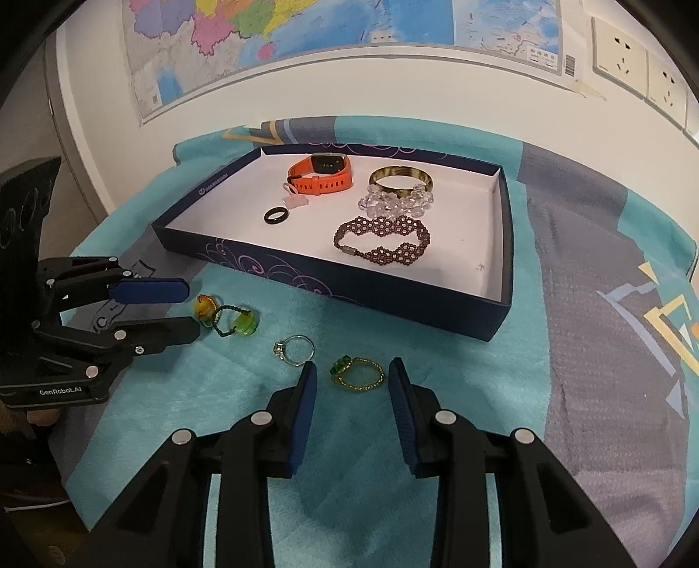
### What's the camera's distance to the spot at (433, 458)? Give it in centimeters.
6.5

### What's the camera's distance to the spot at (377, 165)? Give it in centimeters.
26.0

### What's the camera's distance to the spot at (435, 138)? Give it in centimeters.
28.0

